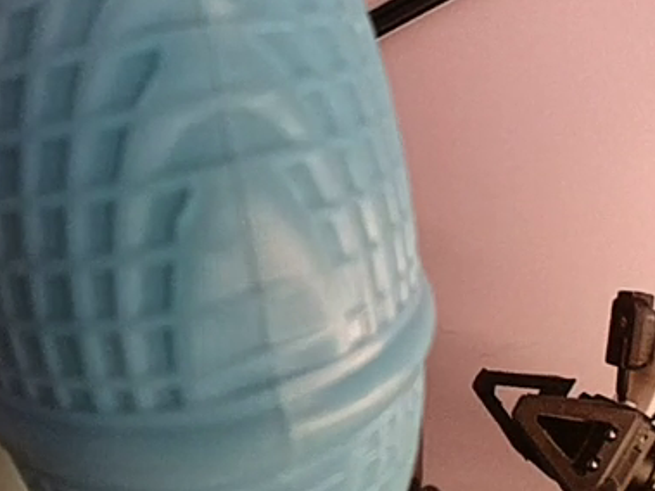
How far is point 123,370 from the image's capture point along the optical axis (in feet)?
0.145

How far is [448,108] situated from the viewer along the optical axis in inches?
29.61

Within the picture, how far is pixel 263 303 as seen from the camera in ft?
0.153

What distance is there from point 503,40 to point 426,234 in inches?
10.86

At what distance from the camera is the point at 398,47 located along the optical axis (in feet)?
2.518

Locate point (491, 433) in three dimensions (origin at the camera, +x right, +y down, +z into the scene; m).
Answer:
(0.222, 0.251, 0.752)

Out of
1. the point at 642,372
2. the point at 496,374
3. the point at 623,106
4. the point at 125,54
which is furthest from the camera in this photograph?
the point at 623,106

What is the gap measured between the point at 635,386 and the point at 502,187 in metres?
0.403

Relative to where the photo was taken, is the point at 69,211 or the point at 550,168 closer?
the point at 69,211

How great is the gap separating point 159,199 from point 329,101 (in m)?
0.017

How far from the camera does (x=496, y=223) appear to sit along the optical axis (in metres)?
0.741

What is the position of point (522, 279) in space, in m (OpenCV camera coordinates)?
(0.251, 0.045, 0.735)

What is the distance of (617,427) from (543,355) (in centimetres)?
42.0

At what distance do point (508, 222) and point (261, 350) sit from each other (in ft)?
2.397

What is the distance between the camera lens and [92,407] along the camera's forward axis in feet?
0.147

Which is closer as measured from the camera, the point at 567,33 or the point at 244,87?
the point at 244,87

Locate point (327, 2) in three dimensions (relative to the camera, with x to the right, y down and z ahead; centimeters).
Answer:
(0.0, -2.2, 5.0)

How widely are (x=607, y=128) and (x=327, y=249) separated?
2.472 feet

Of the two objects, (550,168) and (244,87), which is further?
(550,168)

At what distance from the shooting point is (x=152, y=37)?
0.134 ft

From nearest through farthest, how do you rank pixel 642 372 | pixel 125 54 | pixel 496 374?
pixel 125 54, pixel 642 372, pixel 496 374

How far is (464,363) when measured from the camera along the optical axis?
0.759m

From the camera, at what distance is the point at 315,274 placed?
49mm
